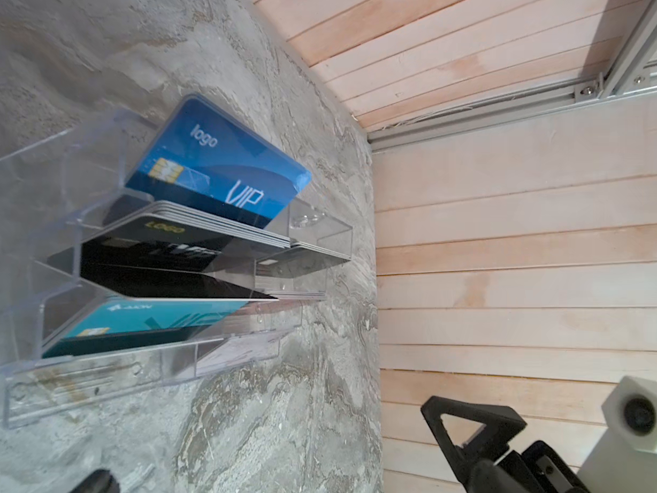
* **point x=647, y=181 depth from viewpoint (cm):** 63.9
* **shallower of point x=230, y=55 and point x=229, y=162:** point x=229, y=162
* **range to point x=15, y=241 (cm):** 15.0
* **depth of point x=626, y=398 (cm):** 22.7
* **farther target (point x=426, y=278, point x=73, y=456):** point x=426, y=278
